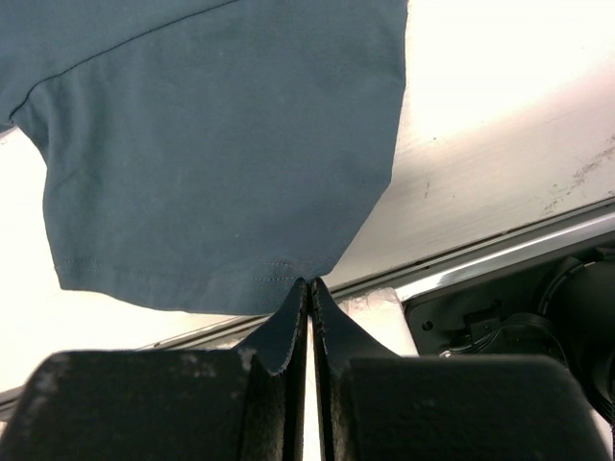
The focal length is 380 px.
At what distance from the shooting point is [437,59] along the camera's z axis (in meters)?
0.190

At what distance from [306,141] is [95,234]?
0.455ft

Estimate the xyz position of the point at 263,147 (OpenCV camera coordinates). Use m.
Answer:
(-0.028, -0.049, 0.207)

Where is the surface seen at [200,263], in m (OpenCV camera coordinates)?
(-0.069, 0.016, 0.228)

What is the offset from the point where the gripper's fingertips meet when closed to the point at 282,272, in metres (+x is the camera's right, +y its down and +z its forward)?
(-0.018, 0.003, 0.076)

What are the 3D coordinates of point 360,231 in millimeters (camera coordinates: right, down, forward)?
(26, -3, 218)

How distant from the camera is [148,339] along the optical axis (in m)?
0.246

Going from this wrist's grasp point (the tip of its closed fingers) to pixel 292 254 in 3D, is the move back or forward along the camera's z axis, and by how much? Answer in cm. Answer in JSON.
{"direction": "forward", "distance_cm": 7.4}

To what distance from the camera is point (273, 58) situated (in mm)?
194

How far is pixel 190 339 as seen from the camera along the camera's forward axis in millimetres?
244

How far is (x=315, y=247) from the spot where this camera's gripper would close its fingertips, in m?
0.073

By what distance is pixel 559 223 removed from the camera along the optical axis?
8.22 inches

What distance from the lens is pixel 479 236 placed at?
214 mm

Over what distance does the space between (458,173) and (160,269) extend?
0.183 m

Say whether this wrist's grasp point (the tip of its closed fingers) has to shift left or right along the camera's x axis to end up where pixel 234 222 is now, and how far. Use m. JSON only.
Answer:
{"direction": "left", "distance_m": 0.045}

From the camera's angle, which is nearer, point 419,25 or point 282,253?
point 419,25

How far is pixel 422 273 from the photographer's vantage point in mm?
222

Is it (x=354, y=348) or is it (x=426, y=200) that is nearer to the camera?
(x=354, y=348)

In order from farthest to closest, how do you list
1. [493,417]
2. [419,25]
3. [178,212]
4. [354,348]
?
1. [178,212]
2. [419,25]
3. [354,348]
4. [493,417]

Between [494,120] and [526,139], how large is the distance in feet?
0.066

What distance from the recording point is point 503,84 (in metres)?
0.191

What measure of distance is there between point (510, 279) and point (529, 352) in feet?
0.164

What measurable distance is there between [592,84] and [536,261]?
9.5 cm

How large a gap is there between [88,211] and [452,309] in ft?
0.727

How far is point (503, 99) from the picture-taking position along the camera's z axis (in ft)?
0.633

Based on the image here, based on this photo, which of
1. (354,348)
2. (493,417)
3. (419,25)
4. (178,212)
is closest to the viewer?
(493,417)
